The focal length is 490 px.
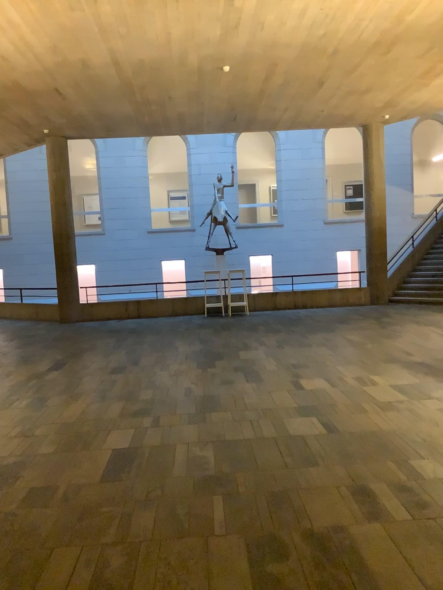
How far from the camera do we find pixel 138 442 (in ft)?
13.3

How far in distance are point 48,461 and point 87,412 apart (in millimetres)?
1117

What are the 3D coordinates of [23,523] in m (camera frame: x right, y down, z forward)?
(-1.16, 1.38, 2.88)

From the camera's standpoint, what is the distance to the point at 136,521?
9.41 feet

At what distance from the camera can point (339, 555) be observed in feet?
8.07

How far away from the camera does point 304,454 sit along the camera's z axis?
369 cm

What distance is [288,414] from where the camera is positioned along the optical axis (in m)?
4.57

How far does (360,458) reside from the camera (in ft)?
11.7

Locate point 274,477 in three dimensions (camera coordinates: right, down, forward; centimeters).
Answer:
(37, 128, 333)

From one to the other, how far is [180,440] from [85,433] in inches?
34.8

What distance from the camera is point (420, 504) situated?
9.55 ft

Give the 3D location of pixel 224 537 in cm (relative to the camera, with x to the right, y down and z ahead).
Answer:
(2, 136, 267)

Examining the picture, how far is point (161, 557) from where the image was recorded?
8.27 feet

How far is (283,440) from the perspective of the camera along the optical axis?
3.97 meters
